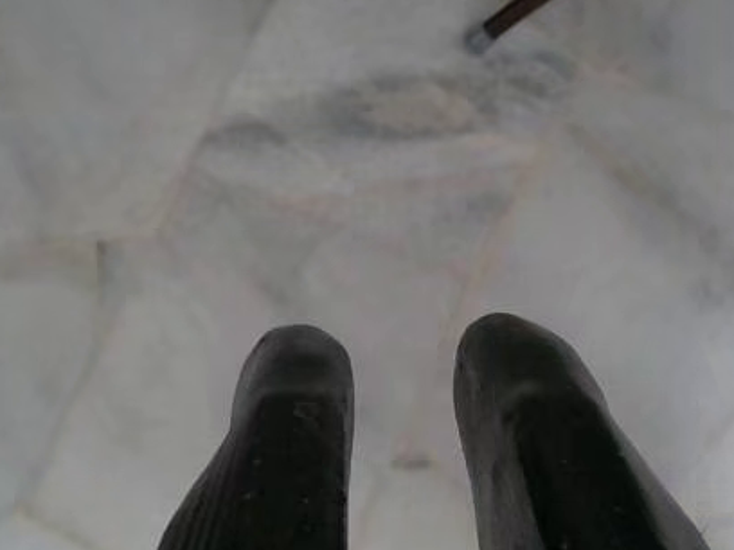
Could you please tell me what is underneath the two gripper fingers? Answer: A pale, marble-like floor.
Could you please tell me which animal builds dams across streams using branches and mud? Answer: The beaver builds dams across streams.
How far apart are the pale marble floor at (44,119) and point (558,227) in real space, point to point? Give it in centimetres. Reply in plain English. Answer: My estimate is 57.1 centimetres.
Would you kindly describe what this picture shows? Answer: Two dark gripper fingers point over a pale grey, marble-like floor with faint veins, and the end of a dark brown rod with a silvery tip shows at the top right.
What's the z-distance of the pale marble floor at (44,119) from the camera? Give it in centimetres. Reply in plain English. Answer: The depth is 82.6 centimetres.
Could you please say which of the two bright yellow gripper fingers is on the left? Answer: Neither is yellow; both fingers are black.
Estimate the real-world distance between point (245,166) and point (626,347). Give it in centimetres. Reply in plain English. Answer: My estimate is 41.6 centimetres.
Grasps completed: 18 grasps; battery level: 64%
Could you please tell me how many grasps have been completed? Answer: 18 grasps have been completed.
